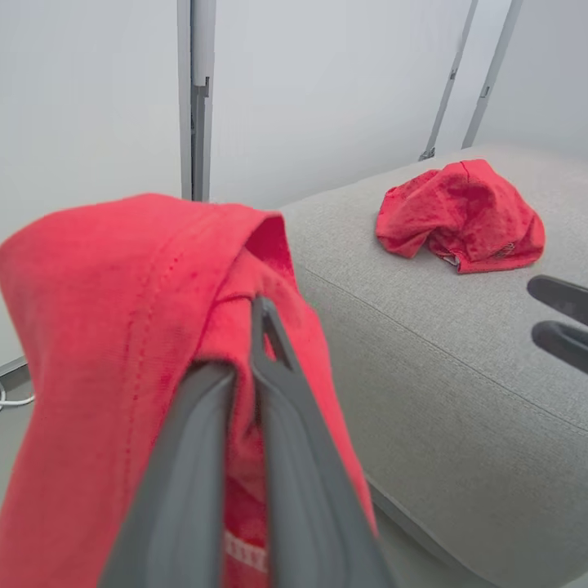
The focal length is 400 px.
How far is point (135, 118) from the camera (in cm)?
65.3
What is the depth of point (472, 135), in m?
1.448
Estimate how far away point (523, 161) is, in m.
0.877
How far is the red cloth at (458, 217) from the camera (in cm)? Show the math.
True size: about 12.8 cm
Edge pixels: (453, 163), (464, 273)
Size in pixels = sqrt((464 - 453)^2 + (273 - 163)^2) = 111 px
Depth = focal length * true size / size in pixels = 400 * 12.8 / 111 = 46.1 cm
